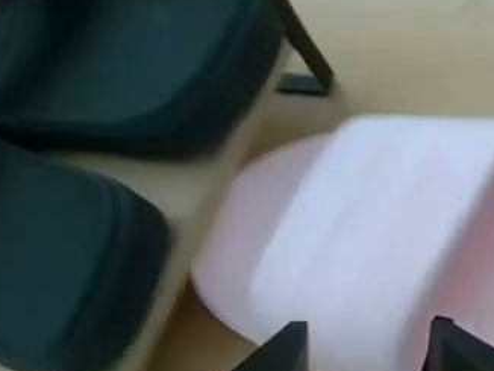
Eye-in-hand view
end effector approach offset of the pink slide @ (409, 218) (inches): 1.6
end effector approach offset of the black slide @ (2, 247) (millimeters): 101
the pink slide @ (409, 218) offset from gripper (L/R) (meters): 0.016 right
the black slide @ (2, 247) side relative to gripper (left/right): left
